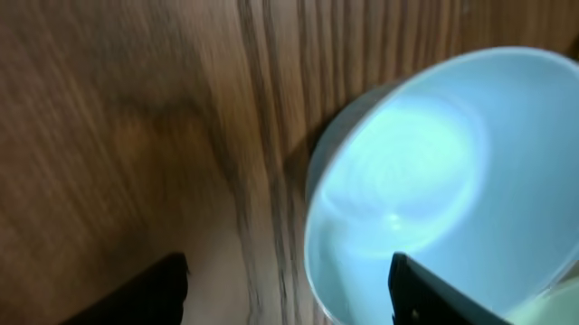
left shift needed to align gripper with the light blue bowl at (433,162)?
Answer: no
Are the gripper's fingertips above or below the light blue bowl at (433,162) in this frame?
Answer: below
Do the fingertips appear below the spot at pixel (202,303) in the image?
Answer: no
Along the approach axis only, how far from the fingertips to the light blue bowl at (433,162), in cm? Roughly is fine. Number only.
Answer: 6
